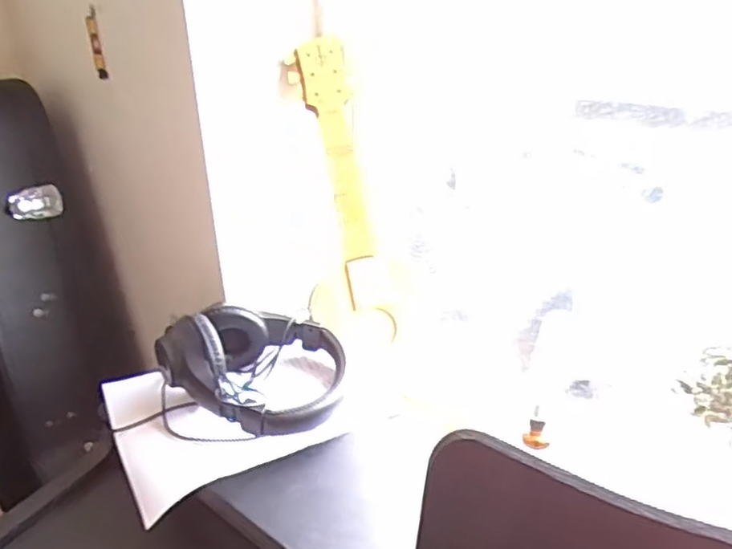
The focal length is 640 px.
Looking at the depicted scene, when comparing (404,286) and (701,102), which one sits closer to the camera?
(404,286)

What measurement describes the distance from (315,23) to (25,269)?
542 millimetres

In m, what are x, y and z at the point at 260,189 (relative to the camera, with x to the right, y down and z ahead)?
(-0.138, -0.110, 0.831)

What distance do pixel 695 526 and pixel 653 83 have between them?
1.177 meters

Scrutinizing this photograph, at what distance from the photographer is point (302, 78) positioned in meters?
0.803

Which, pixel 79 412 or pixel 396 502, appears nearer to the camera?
pixel 396 502

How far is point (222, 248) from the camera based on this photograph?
0.808m

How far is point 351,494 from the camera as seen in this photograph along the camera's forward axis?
1.800 feet

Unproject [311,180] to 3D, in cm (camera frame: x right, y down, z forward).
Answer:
(-7.5, -13.0, 87.8)

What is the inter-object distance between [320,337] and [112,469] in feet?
0.825

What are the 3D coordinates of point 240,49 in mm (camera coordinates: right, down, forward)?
(-150, -269, 763)

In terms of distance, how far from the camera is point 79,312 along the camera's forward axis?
38.87 inches

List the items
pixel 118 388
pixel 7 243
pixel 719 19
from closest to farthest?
pixel 118 388 < pixel 7 243 < pixel 719 19

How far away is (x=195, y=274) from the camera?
3.247 ft

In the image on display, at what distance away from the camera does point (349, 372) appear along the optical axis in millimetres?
764

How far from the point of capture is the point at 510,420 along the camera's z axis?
767mm

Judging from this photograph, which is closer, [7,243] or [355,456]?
[355,456]

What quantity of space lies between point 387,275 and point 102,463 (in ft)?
1.248

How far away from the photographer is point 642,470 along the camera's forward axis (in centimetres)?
73.7

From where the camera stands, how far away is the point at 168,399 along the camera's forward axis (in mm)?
678

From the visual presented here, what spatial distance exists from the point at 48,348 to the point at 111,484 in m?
0.406

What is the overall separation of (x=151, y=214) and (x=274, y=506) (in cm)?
57.5

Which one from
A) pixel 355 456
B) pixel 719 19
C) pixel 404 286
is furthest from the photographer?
pixel 719 19
